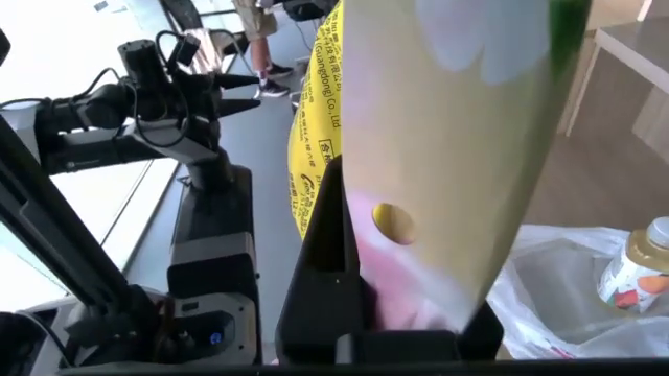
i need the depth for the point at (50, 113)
The camera is 59.9 cm from the point at (50, 113).
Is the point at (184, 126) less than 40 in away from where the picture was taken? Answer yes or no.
yes
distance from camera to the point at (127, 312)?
I'd estimate 43.3 cm.
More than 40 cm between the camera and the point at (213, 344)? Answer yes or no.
yes
